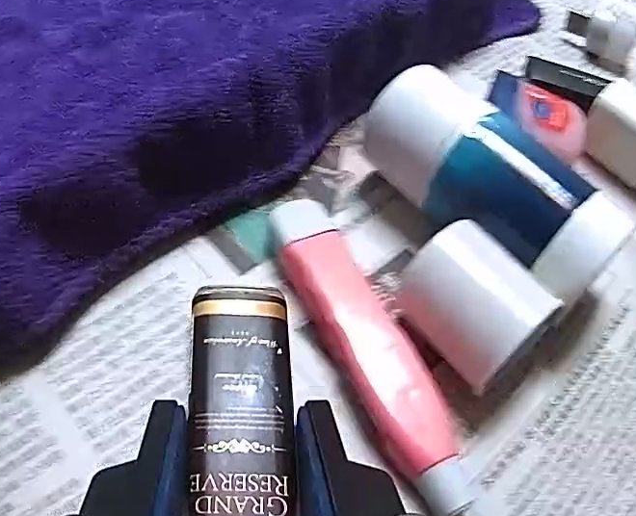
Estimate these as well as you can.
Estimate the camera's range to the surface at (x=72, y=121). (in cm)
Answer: 17.8 cm
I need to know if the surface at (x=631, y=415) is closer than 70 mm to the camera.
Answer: No
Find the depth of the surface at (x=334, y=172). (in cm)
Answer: 17.9 cm
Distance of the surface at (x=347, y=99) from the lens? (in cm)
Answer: 18.4 cm
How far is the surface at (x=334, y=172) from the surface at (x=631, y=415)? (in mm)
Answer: 111 mm
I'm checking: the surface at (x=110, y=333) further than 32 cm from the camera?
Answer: No
